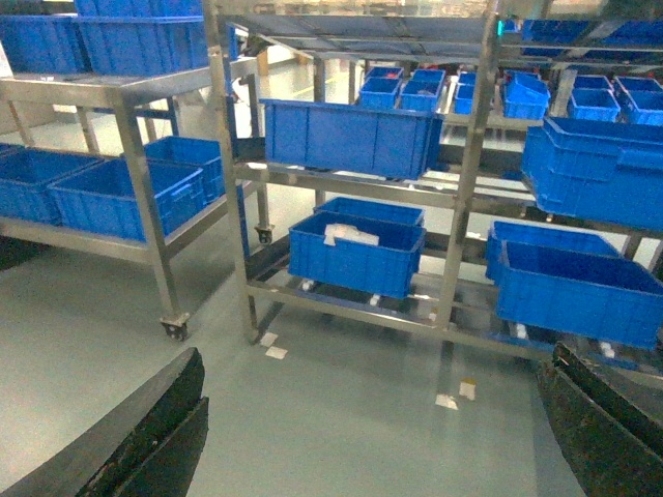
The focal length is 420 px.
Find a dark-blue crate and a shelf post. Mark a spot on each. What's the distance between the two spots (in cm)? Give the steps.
Dark-blue crate: at (380, 269), depth ≈ 133.8 cm
Shelf post: at (484, 90), depth ≈ 88.4 cm
Gap in the image plane ≈ 43.2 cm
Depth gap = 133.8 - 88.4 = 45.4 cm
Total distance = √(gap in the image plane² + depth gap²) = √(43.2² + 45.4²) = 62.7 cm
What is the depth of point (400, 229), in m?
1.588
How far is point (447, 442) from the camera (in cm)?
120.7
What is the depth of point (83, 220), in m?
1.437
